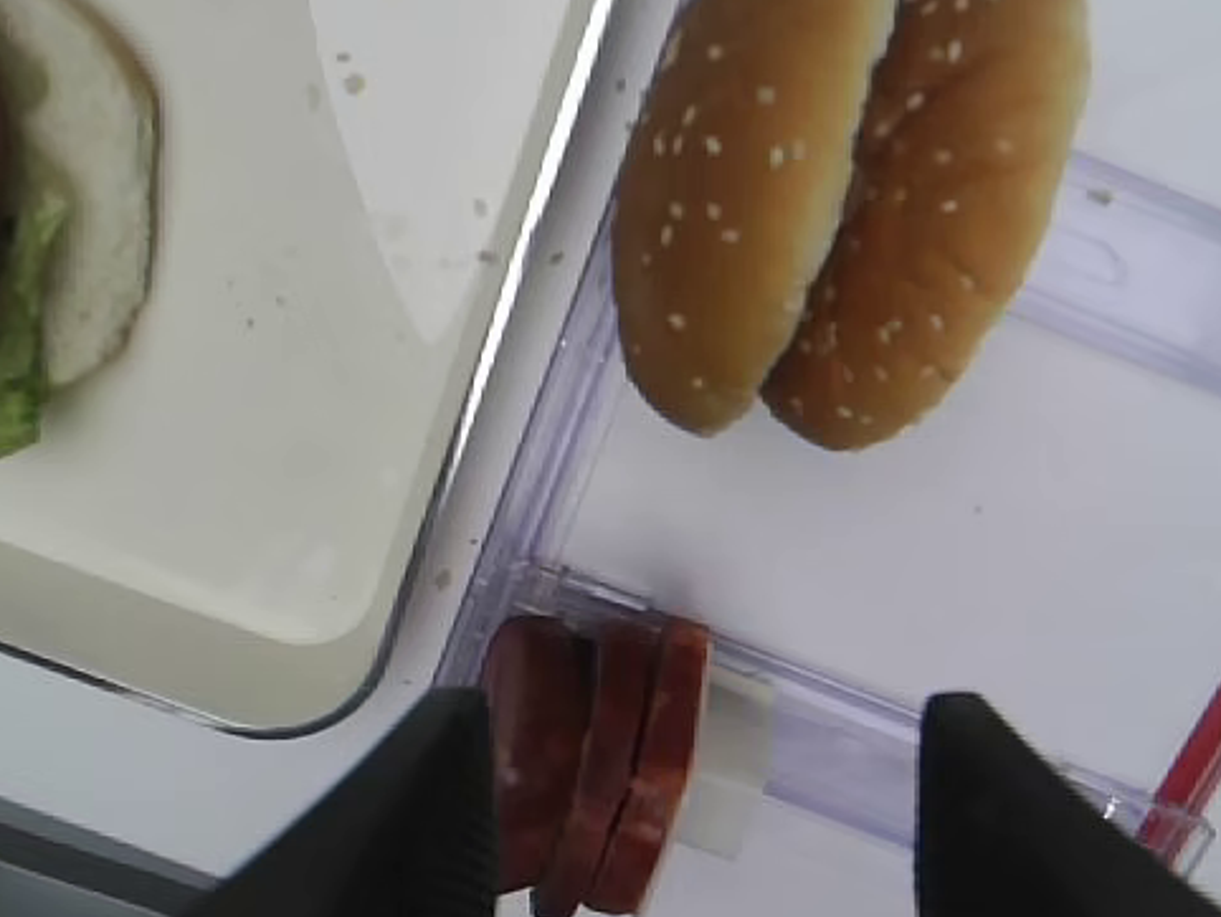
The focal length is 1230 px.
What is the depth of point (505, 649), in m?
0.252
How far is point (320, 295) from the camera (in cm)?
26.5
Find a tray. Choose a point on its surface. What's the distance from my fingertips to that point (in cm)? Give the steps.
Where the fingertips would meet: at (706, 787), depth ≈ 11.9 cm
Tray: at (1075, 545), depth ≈ 27.5 cm
Ahead = object depth - fingertip depth = 27.5 - 11.9 = 15.6 cm
Right of the fingertips ≈ 8.2 cm
Down from the fingertips ≈ -1.1 cm
Total distance = sqrt(ahead^2 + right^2 + down^2) = sqrt(15.6^2 + 8.2^2 + (-1.1)^2) = 17.7 cm
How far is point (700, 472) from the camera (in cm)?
27.5
